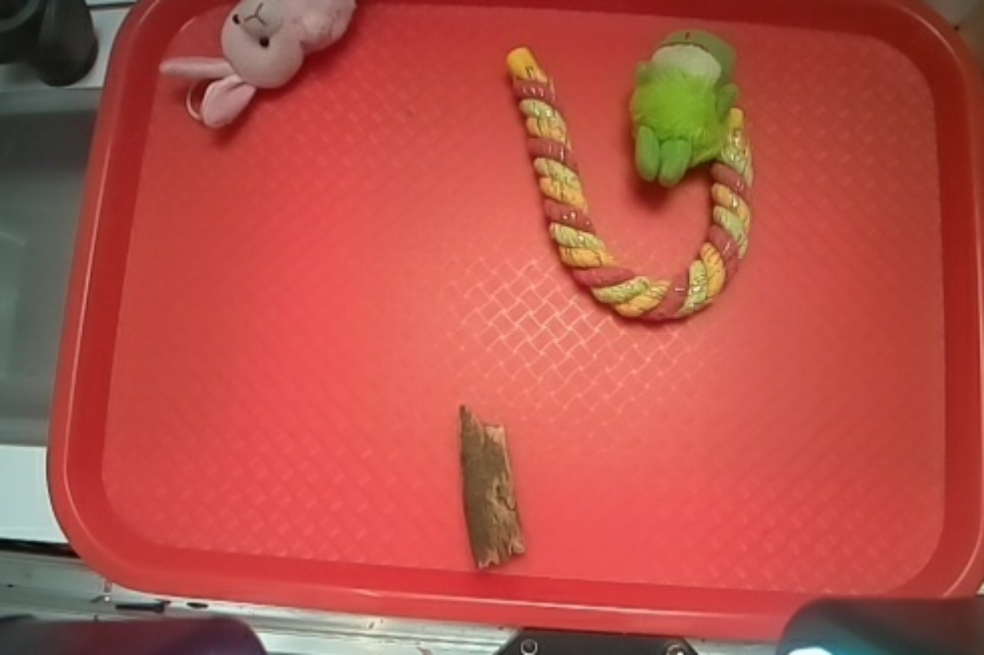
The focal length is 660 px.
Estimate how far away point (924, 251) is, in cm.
28.8
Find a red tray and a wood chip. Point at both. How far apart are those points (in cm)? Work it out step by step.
Red tray: at (93, 297), depth ≈ 29.1 cm
Wood chip: at (492, 491), depth ≈ 27.1 cm
Offset in the image plane ≈ 20.0 cm
Depth offset = 29.1 - 27.1 = 2.0 cm
Total distance = √(offset in the image plane² + depth offset²) = √(20.0² + 2.0²) = 20.1 cm
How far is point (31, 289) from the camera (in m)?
0.311
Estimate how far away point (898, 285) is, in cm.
28.7
